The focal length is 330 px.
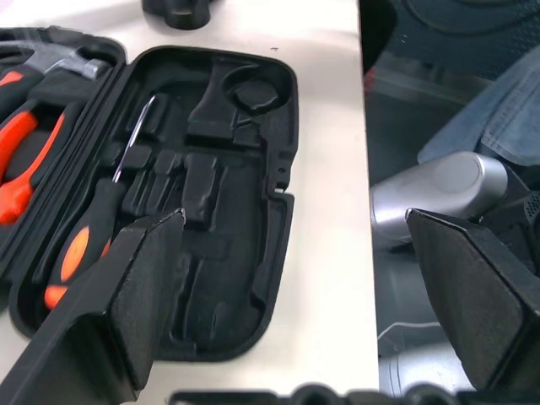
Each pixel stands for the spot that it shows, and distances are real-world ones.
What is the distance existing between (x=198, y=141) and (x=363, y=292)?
0.157 meters

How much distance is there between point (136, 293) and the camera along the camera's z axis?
0.223ft

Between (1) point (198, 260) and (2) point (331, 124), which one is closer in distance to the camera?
(1) point (198, 260)

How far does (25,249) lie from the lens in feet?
0.605

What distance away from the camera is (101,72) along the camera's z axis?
27.4 cm

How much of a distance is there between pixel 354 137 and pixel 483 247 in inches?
8.53

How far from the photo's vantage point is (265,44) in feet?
1.131

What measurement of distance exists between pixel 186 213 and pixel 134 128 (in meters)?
0.088

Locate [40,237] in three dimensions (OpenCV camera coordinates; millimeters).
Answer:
(-130, 19, 188)

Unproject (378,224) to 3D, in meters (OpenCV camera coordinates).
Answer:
(0.157, 0.030, 0.483)

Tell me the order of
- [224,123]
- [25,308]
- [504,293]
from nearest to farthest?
[504,293] < [25,308] < [224,123]

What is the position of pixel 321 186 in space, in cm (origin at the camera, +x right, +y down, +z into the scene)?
(3.8, -1.3, 24.8)

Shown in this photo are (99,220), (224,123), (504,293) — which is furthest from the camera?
(224,123)

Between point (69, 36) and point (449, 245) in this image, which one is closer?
point (449, 245)

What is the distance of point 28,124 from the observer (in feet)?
0.784

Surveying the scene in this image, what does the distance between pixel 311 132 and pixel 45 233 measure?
0.657 feet

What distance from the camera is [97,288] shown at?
2.43 inches

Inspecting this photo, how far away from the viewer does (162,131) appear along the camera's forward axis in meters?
0.250

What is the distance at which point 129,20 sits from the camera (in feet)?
1.110

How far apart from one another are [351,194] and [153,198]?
0.138 meters

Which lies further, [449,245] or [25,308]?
[25,308]

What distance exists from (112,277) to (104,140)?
0.654 ft

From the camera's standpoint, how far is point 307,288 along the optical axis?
206mm
